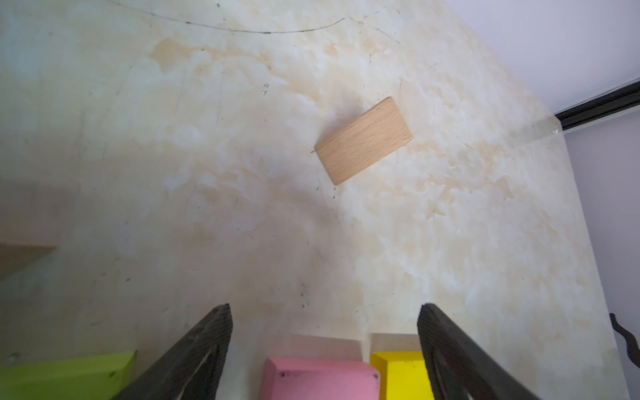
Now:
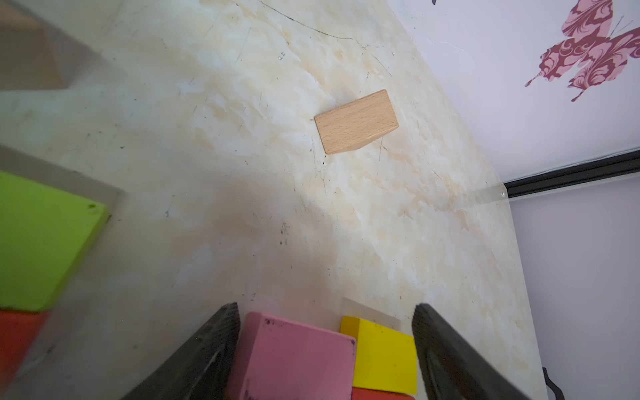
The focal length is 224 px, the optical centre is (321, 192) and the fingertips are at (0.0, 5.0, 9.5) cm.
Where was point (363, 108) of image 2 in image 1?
[368, 125]
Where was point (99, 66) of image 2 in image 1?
[82, 204]
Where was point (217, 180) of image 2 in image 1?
[226, 269]
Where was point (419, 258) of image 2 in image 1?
[456, 256]
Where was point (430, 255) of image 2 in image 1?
[468, 248]
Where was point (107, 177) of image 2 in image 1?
[122, 316]
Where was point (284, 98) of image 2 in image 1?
[278, 140]
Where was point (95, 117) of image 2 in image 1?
[95, 261]
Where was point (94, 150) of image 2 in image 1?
[103, 295]
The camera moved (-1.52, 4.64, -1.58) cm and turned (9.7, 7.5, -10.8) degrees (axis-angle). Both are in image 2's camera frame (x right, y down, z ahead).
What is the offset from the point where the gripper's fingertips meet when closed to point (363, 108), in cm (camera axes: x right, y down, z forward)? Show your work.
Same point in image 1: (368, 125)
Lens distortion: small
Without the rotation = (368, 125) rotated by (-9.7, -7.5, 10.8) degrees = (345, 172)
Parallax in y = 172 - 108 = 64 px
Pixels from centre = 172 - 192 = -20 px
Depth = (focal length × move down - pixels from centre × move ahead) / parallax = (224 × 4.64 - (-20) × (-1.58)) / 64 = (1039.36 - 31.6) / 64 = 1007.76 / 64 = 15.7 cm
Right of the camera ≈ 2.9 cm
Down from the camera ≈ -5.5 cm
From the fingertips = (right, down, depth) - fingertips = (2.9, -5.5, 15.7) - (0.0, 5.0, 9.5) = (2.9, -10.5, 6.2) cm
If I closed now, would that point be between the fingertips? no
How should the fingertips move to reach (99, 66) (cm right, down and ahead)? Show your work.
Same point in image 1: (82, 204)
Lens distortion: small
Without the rotation = (82, 204) rotated by (-9.7, -7.5, 10.8) degrees = (5, 191)
Parallax in y = 191 - 66 = 125 px
Pixels from centre = 191 - 192 = -1 px
Depth = (focal length × move down - pixels from centre × move ahead) / parallax = (224 × 4.64 - (-1) × (-1.58)) / 125 = (1039.36 - 1.58) / 125 = 1037.78 / 125 = 8.3 cm
Right of the camera ≈ -8.3 cm
Down from the camera ≈ -4.4 cm
From the fingertips = (right, down, depth) - fingertips = (-8.3, -4.4, 8.3) - (0.0, 5.0, 9.5) = (-8.3, -9.4, -1.2) cm
If I closed now, would that point be between the fingertips? no
